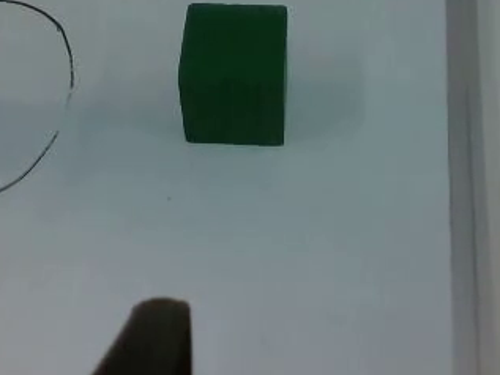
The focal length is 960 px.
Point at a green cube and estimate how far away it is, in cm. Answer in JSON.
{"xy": [231, 73], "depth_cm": 43.0}
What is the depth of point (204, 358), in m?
0.40
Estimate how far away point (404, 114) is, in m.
0.47
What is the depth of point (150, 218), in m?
0.45
